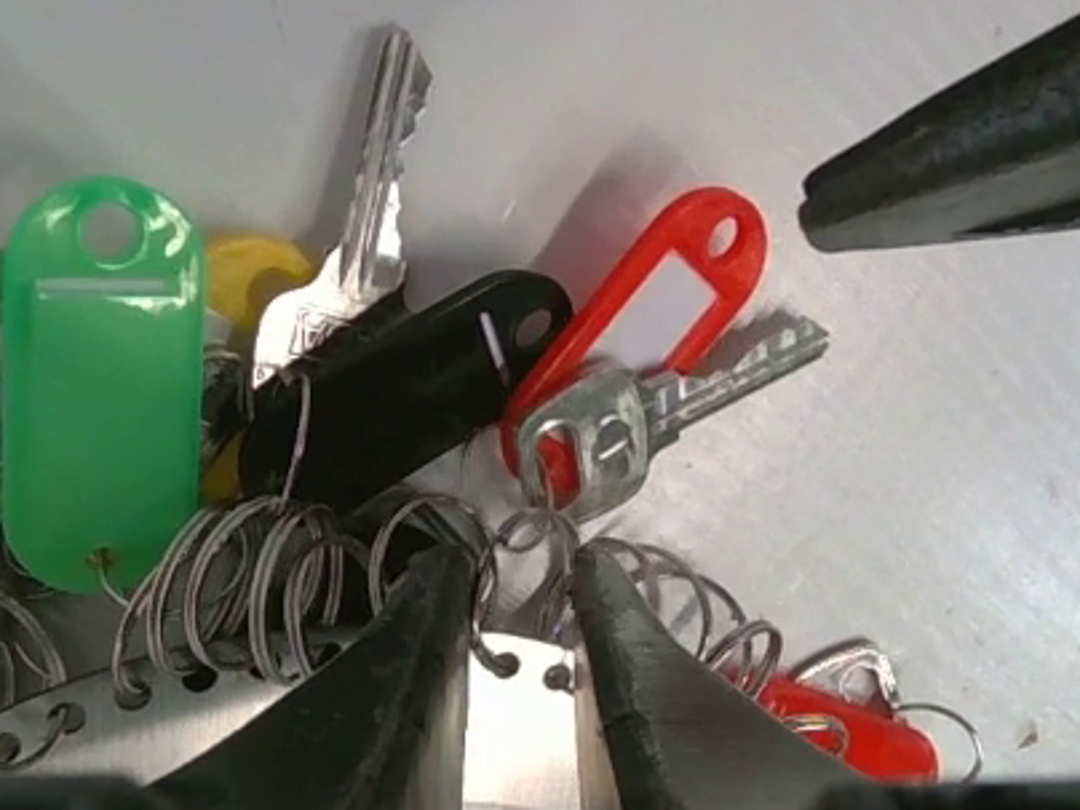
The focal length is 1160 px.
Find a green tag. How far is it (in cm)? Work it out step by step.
Position in the image: (102, 252)
Edge pixels: (100, 177), (100, 565)
Span in the image = 565 - 177 = 388 px
Real span ≈ 4.4 cm
Distance from the camera = focal length * real span / span in the image = 1160 * 4.4 / 388 = 13.2 cm
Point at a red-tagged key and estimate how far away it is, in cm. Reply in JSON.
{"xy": [677, 287], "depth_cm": 15.9}
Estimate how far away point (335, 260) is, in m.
0.146
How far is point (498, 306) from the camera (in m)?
0.149
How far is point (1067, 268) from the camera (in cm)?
18.9
